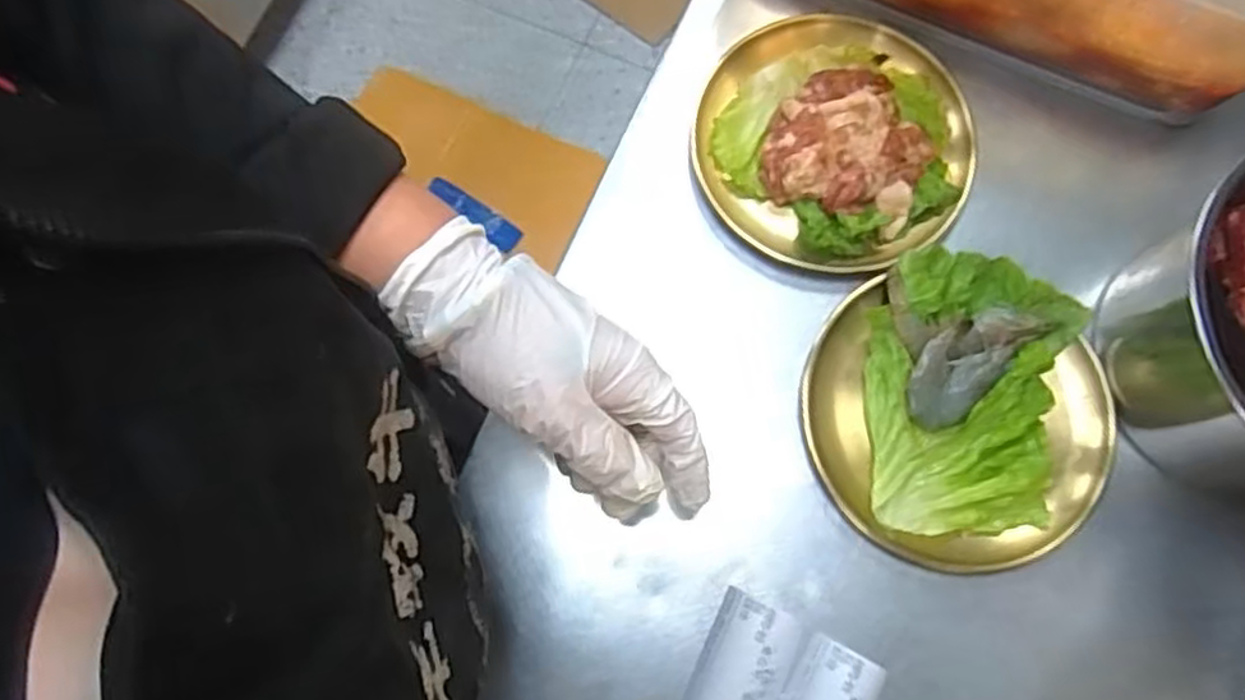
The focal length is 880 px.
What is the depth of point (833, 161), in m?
0.503
